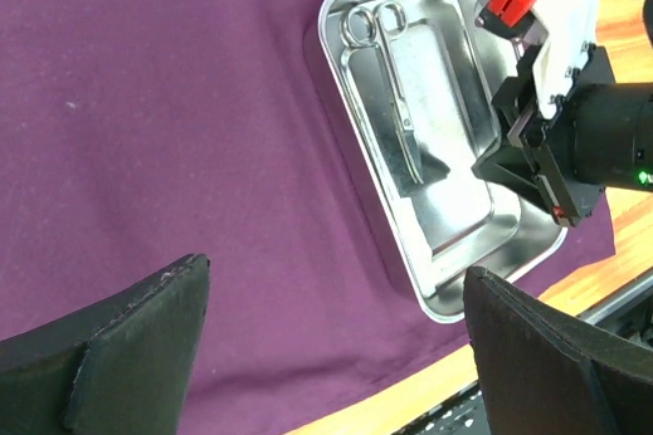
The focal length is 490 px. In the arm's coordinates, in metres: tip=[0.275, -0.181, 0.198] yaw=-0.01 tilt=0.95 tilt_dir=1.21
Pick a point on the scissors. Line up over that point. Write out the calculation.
Scissors: at (376, 37)
Where the gripper would land: (212, 233)
Offset right in the image ≈ 0.115 m
Offset up in the image ≈ 0.144 m
Image right, in the arm's axes = (cos(yaw), sin(yaw)) = (cos(-0.01), sin(-0.01)) = (1.000, -0.010)
Image up, in the arm's axes = (-sin(yaw), cos(yaw)) = (0.010, 1.000)
Move = offset right * image right + offset up * image up = 0.115 * (1.000, -0.010) + 0.144 * (0.010, 1.000) = (0.116, 0.143) m
Goal = tip + move = (0.275, -0.181) + (0.116, 0.143) = (0.391, -0.038) m
Length of the move = sqrt(0.116^2 + 0.143^2) = 0.184 m
Lined up already (within 0.02 m)? 0.184 >= 0.02, so no
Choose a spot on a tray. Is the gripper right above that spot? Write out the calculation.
Tray: at (447, 223)
Where the gripper would land: (212, 233)
Offset right in the image ≈ 0.188 m
Offset up in the image ≈ 0.008 m
Image right, in the arm's axes = (cos(yaw), sin(yaw)) = (cos(-0.01), sin(-0.01)) = (1.000, -0.010)
Image up, in the arm's axes = (-sin(yaw), cos(yaw)) = (0.010, 1.000)
Move = offset right * image right + offset up * image up = 0.188 * (1.000, -0.010) + 0.008 * (0.010, 1.000) = (0.188, 0.006) m
Goal = tip + move = (0.275, -0.181) + (0.188, 0.006) = (0.463, -0.175) m
Length of the move = sqrt(0.188^2 + 0.006^2) = 0.188 m
Lined up (within 0.02 m)? 0.188 >= 0.02, so no
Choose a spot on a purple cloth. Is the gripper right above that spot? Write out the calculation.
Purple cloth: at (125, 116)
Where the gripper would land: (212, 233)
Offset right in the image ≈ -0.054 m
Offset up in the image ≈ 0.069 m
Image right, in the arm's axes = (cos(yaw), sin(yaw)) = (cos(-0.01), sin(-0.01)) = (1.000, -0.010)
Image up, in the arm's axes = (-sin(yaw), cos(yaw)) = (0.010, 1.000)
Move = offset right * image right + offset up * image up = -0.054 * (1.000, -0.010) + 0.069 * (0.010, 1.000) = (-0.053, 0.070) m
Goal = tip + move = (0.275, -0.181) + (-0.053, 0.070) = (0.222, -0.111) m
Length of the move = sqrt((-0.053)^2 + 0.070^2) = 0.088 m
Lined up (within 0.02 m)? 0.088 >= 0.02, so no
